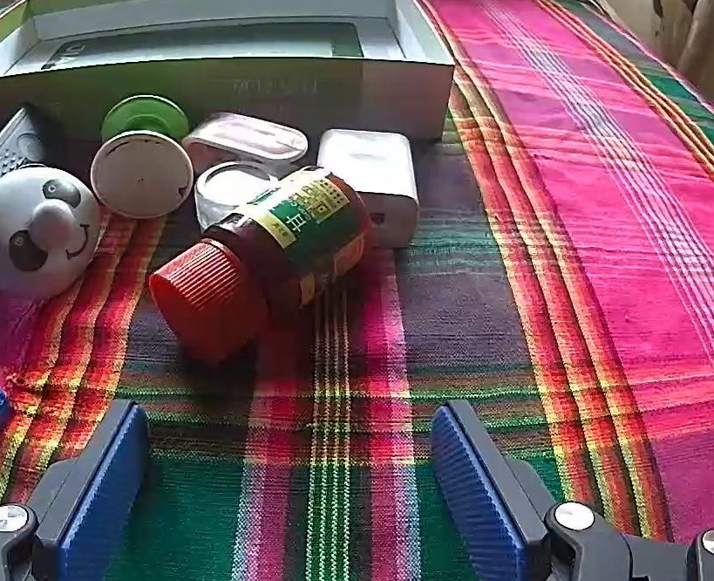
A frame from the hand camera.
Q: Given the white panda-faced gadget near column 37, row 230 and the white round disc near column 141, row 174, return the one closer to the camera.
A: white panda-faced gadget
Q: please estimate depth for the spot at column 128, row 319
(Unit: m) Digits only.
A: 0.142
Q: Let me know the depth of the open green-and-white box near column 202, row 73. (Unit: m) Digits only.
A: 0.188
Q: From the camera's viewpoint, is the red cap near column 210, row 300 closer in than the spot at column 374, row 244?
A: Yes.
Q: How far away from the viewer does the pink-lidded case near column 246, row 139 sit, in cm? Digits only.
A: 17.1
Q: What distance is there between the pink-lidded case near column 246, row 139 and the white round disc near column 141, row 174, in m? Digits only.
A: 0.037
